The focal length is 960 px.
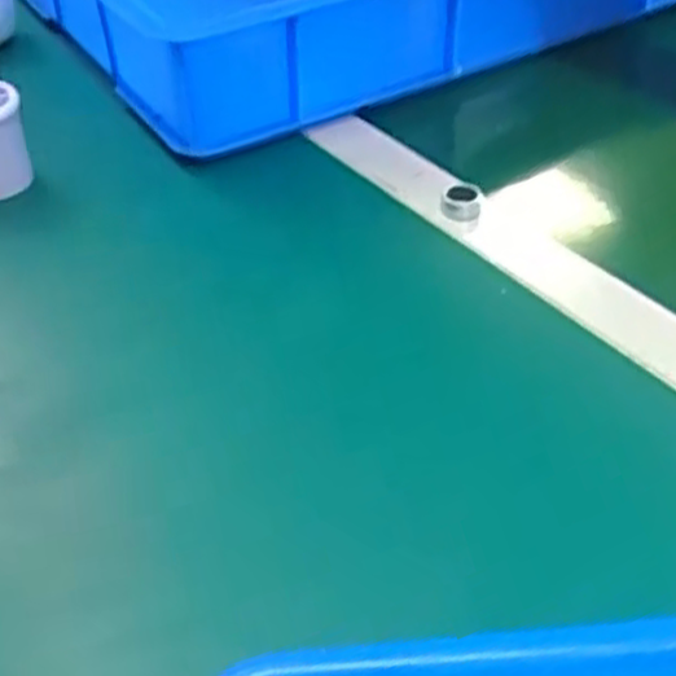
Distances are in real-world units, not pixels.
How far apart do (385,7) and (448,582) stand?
33.9 cm

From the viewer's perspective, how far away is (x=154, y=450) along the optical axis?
432mm

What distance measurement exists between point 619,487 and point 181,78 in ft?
1.123

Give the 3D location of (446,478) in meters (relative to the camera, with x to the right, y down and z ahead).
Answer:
(0.049, 0.063, 0.440)

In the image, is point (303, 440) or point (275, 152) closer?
point (303, 440)

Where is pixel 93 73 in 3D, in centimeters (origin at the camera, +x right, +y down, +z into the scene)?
(-18.3, -19.9, 71.1)

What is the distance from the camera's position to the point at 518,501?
1.451ft

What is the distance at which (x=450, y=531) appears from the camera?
44.0 cm

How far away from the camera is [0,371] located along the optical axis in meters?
0.468

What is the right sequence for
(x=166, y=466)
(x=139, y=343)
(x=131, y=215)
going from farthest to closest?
(x=131, y=215), (x=139, y=343), (x=166, y=466)

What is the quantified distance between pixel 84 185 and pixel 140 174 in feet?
0.132

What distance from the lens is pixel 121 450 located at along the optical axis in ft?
1.412

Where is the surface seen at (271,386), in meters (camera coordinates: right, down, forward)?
(-0.031, 0.022, 0.448)

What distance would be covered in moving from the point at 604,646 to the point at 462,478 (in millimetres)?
135

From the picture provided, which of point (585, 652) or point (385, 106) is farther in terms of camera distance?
point (385, 106)

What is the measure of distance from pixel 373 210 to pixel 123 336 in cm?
15.0

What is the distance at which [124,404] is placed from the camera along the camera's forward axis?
447 mm

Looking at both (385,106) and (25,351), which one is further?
(385,106)

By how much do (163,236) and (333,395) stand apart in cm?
16.5

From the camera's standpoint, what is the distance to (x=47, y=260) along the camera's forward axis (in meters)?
0.545

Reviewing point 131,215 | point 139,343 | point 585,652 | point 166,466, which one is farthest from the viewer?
point 131,215

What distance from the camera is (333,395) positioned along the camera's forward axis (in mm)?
442

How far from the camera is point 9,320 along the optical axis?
0.502m
